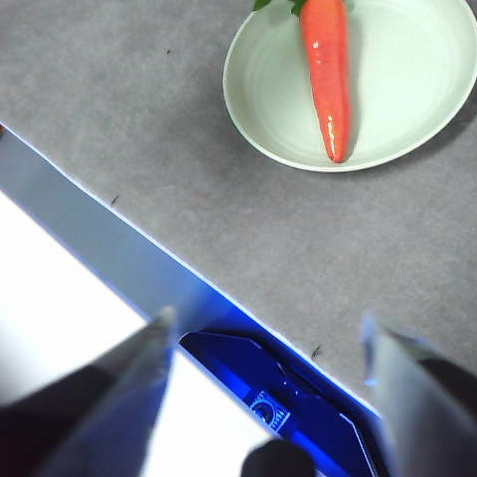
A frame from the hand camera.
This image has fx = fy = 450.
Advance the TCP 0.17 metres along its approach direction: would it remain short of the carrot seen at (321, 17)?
Yes
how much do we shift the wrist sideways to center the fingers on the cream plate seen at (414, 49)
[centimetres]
Right: 11.6 centimetres
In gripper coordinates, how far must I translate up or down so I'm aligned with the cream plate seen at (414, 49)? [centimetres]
Up: 8.2 centimetres
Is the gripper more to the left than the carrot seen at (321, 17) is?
Yes
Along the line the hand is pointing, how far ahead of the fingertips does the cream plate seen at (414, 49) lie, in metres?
Around 0.274 metres
